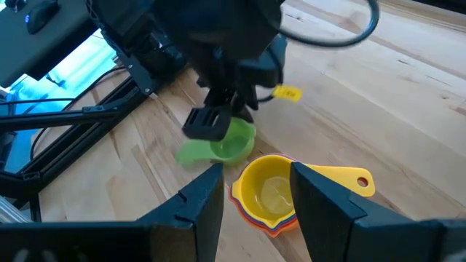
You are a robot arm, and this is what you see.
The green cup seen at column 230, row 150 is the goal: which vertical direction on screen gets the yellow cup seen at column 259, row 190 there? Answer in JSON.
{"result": "up"}
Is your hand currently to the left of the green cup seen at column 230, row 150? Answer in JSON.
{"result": false}
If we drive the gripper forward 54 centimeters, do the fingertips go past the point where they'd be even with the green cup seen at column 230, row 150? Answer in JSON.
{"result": true}
